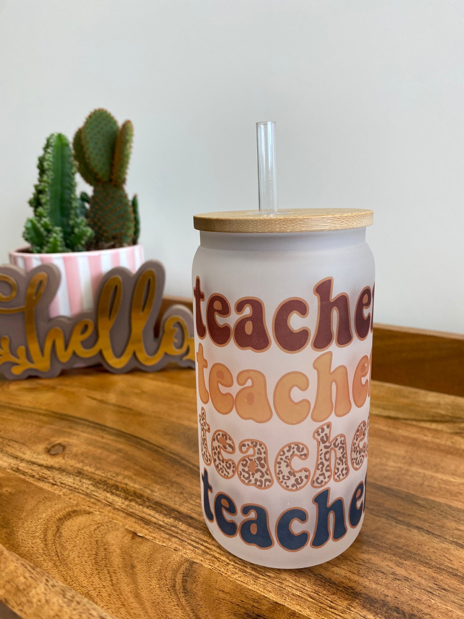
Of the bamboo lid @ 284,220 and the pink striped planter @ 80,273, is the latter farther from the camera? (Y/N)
Y
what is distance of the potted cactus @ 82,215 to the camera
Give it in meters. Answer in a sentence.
Measured from the camera, the potted cactus @ 82,215 is 0.505 meters away.
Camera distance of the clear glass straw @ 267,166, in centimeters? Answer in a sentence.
From the lens, the clear glass straw @ 267,166 is about 29.6 centimeters away.
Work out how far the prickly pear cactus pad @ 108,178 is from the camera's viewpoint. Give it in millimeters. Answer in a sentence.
The distance from the camera to the prickly pear cactus pad @ 108,178 is 473 millimeters.
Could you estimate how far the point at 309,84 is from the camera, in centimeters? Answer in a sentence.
Relative to the camera, the point at 309,84 sits at a depth of 43.9 centimeters.
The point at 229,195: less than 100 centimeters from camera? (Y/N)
Y
